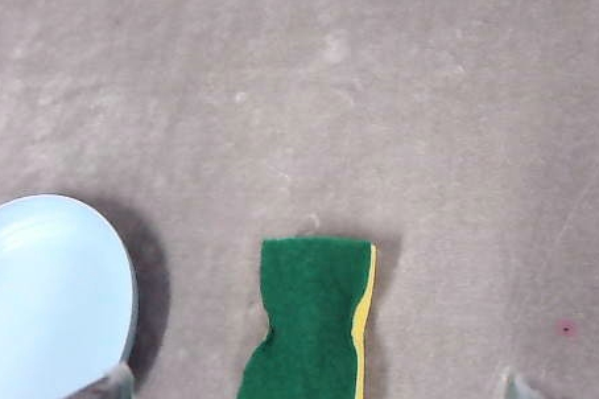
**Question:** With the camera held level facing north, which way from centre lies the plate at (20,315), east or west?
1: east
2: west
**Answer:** 2

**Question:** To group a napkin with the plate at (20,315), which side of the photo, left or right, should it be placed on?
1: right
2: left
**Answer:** 2

